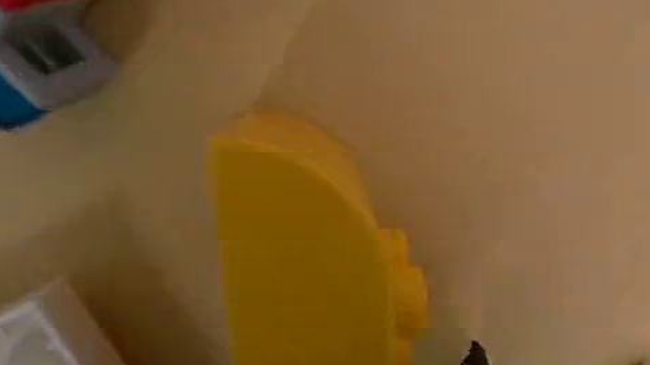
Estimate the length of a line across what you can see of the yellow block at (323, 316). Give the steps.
Real span ≈ 2.7 cm
Endpoints: (229, 326), (428, 306)
Span in pixels = √((428 - 229)² + (326 - 306)²) = 200 px
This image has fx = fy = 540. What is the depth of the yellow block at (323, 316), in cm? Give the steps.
Depth = focal length × real span / span in pixels = 540 × 2.7 / 200 = 7.3 cm
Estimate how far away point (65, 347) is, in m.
0.083
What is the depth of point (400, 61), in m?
0.086
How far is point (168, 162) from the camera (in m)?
0.089
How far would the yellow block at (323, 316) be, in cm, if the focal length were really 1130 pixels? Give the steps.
Depth = focal length × real span / span in pixels = 1130 × 2.7 / 200 = 15.3 cm
